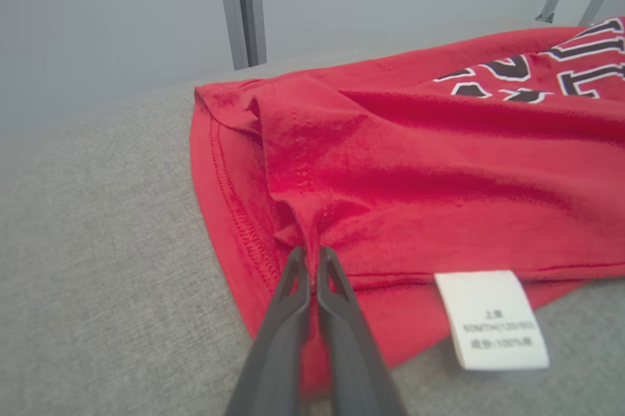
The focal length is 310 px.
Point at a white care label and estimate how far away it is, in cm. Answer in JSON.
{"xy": [497, 337], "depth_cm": 8.5}
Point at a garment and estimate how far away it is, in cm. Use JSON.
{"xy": [503, 151], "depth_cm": 14.6}
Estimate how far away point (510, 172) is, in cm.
11.4
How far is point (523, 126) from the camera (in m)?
0.154
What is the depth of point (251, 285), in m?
0.109
